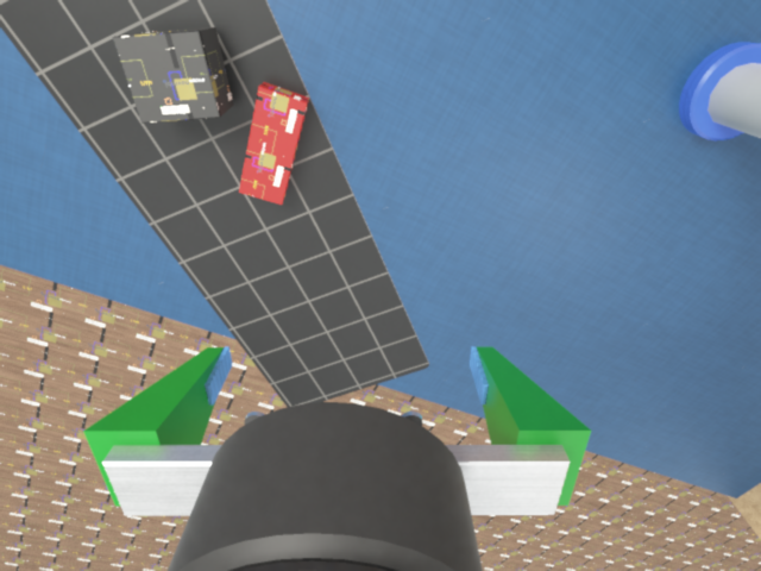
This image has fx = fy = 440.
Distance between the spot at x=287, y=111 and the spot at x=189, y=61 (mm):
89 millimeters
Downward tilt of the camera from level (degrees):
57°
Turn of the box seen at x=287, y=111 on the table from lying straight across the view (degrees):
71°
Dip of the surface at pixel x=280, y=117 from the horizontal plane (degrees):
0°
